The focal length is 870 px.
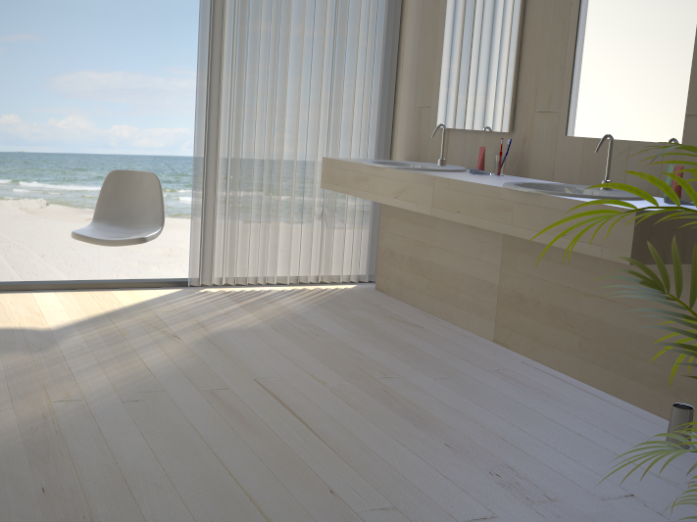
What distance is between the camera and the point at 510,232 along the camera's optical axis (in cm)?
334

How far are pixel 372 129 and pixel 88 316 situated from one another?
2012mm

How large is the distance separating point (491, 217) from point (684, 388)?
93 cm

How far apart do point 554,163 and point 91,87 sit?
11.7m

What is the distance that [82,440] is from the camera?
2578 millimetres

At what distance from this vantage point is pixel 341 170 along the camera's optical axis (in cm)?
467

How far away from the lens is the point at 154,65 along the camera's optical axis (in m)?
14.3

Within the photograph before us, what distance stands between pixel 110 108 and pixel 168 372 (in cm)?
1183

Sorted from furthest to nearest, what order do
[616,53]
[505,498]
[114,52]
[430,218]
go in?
1. [114,52]
2. [430,218]
3. [616,53]
4. [505,498]

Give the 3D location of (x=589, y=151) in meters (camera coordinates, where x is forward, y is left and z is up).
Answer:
(3.72, -1.02, 0.46)

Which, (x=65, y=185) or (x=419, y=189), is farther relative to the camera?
(x=65, y=185)

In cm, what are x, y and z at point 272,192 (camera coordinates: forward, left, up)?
(492, 44, 39)

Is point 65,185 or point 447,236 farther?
point 65,185

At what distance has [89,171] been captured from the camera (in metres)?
14.3

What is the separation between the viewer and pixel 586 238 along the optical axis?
2961 millimetres

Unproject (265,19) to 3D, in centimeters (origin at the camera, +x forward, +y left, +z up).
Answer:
(470, 45, 132)

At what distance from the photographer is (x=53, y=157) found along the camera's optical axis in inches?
556

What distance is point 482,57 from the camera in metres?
4.36

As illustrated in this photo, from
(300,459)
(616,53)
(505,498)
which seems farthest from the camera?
(616,53)

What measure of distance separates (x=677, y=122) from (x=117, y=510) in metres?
2.42

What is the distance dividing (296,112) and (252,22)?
1.78 ft

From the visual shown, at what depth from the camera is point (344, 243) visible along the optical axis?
5.10 metres

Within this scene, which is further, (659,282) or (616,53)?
(616,53)
